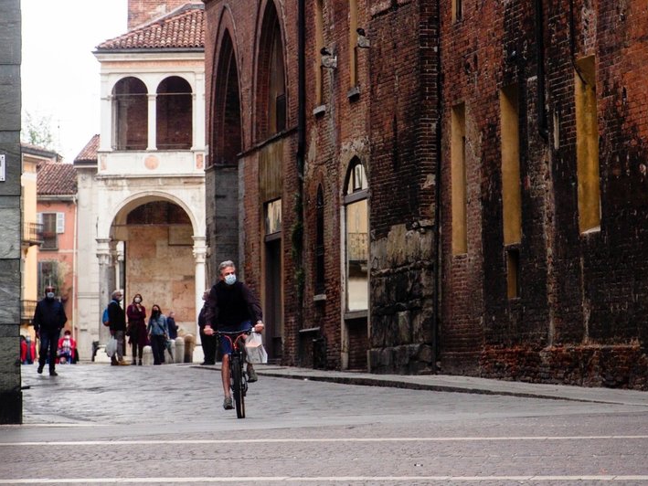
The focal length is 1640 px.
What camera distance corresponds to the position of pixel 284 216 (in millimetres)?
36445

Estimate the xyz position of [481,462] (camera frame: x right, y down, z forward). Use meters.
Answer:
(1.02, 1.43, 10.62)

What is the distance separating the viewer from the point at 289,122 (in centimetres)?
3635

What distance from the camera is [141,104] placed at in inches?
2465

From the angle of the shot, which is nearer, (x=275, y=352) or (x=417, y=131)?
(x=417, y=131)

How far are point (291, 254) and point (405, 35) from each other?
893 cm

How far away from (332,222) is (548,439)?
67.5ft

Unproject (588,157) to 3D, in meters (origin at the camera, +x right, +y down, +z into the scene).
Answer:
(3.60, -1.16, 22.26)

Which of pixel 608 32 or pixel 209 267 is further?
pixel 209 267

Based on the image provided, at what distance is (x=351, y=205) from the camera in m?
31.5

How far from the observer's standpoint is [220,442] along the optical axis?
12920mm

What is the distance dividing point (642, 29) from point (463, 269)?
21.2ft

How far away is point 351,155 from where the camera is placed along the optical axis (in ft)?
103

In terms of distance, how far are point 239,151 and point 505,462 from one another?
33.4 m

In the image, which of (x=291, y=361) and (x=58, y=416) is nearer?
(x=58, y=416)

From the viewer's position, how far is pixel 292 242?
35568 mm

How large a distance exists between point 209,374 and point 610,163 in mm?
12563

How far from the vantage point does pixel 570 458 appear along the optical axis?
10762 millimetres

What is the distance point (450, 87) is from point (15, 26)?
11408 millimetres

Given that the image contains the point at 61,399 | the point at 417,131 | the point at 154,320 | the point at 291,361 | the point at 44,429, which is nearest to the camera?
the point at 44,429

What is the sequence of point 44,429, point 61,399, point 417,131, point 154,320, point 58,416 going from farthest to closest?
1. point 154,320
2. point 417,131
3. point 61,399
4. point 58,416
5. point 44,429

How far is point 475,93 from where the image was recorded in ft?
84.1

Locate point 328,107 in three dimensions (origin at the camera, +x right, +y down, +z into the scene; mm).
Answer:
(93, -2757, 33219)
